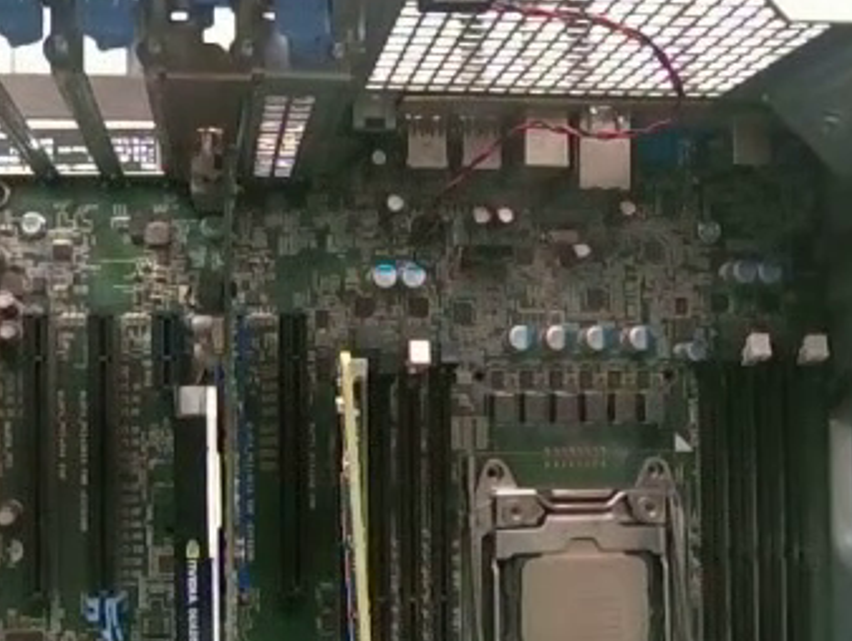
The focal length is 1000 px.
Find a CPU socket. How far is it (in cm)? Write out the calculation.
Pixel: (581, 637)
Opposite edges: (477, 615), (688, 605)
Apparent size = √((688 - 477)² + (615 - 605)²) = 211 px
Actual size ≈ 7.3 cm
Depth = focal length × actual size / apparent size = 1000 × 7.3 / 211 = 34.6 cm
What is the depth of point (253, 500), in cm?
32.9
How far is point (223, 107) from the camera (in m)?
0.244
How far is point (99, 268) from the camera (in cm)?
32.7
